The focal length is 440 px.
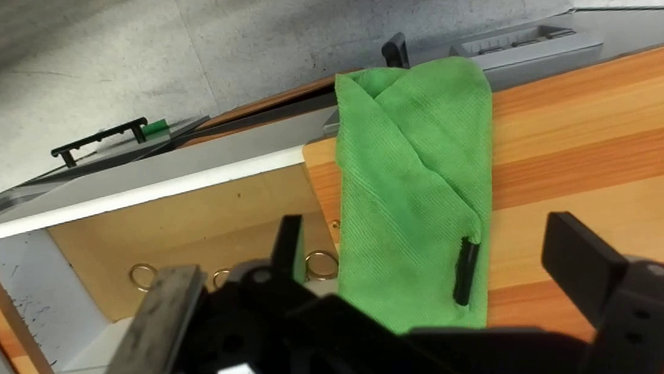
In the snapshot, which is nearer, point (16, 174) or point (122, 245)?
point (122, 245)

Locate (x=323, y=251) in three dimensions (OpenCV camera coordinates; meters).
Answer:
(-0.008, 0.064, 0.447)

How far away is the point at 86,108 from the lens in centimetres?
103.6

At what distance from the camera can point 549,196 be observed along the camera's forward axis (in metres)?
0.279

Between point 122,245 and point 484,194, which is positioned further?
point 122,245

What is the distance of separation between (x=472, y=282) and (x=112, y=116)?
967 mm

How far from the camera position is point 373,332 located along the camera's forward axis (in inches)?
3.35

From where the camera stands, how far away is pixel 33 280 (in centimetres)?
48.0

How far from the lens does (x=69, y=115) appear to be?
105.3 centimetres

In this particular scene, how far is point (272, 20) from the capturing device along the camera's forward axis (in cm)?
85.9

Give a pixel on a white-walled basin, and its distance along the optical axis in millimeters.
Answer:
(148, 187), 386 millimeters

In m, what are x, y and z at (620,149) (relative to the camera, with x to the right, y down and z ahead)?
(0.174, -0.023, 0.259)

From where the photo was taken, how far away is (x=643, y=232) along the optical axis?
0.272m

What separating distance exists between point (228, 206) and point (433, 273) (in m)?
0.228

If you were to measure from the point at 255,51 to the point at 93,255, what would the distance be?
0.530 metres

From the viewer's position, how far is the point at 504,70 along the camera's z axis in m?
0.337

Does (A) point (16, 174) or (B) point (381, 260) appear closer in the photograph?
(B) point (381, 260)

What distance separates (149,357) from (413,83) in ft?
0.742
